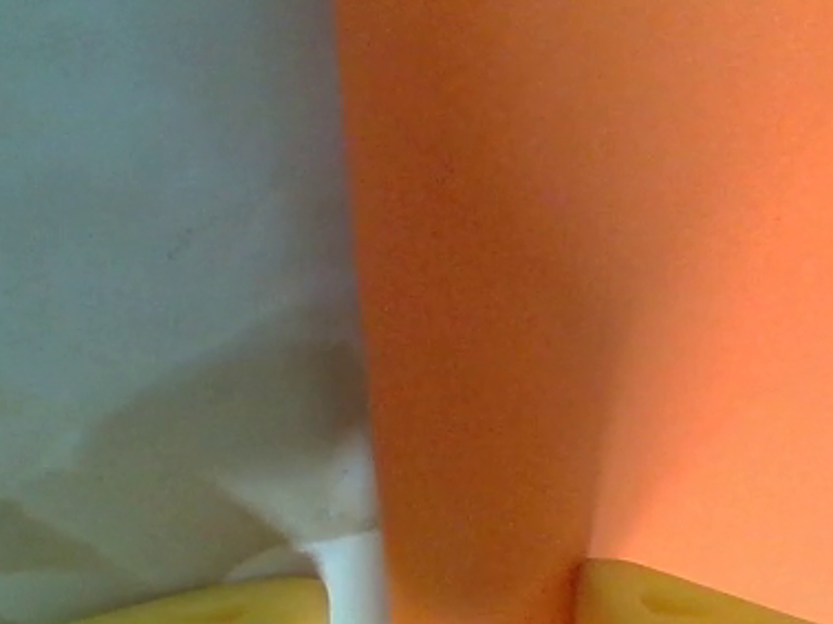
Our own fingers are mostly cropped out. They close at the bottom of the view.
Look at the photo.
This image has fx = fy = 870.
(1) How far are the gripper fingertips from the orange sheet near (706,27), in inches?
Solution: 2.5 in
